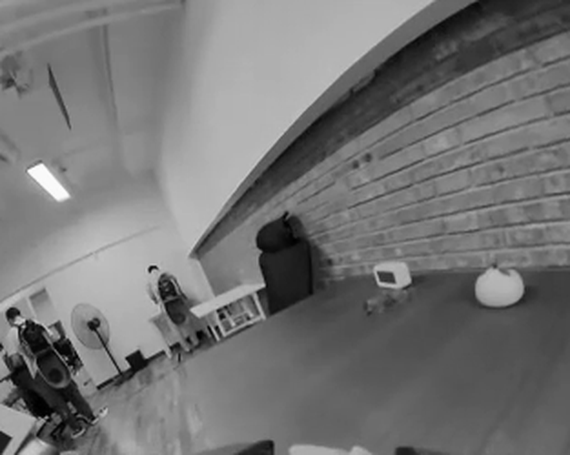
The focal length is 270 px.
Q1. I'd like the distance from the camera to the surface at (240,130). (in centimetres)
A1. about 146.5 centimetres

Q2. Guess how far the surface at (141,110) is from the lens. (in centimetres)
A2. about 327.0 centimetres

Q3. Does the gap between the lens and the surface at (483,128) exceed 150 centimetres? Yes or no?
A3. no

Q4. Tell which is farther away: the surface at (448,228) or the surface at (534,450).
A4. the surface at (448,228)

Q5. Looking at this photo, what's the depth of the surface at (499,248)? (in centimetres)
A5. about 60.4 centimetres

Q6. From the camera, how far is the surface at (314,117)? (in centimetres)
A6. about 106.0 centimetres

